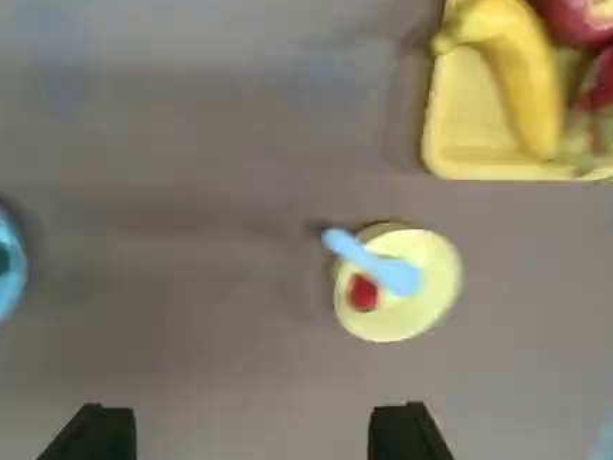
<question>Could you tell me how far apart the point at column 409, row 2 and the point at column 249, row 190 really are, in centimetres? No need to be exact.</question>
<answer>~21 cm.</answer>
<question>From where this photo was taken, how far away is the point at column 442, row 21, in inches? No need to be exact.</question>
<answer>~19 in.</answer>
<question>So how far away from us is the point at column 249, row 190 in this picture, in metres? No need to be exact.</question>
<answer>~0.48 m.</answer>
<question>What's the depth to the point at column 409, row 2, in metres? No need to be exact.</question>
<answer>~0.46 m.</answer>
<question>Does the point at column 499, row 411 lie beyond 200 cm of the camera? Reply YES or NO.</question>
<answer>NO.</answer>
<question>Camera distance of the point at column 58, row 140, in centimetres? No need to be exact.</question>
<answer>~42 cm.</answer>
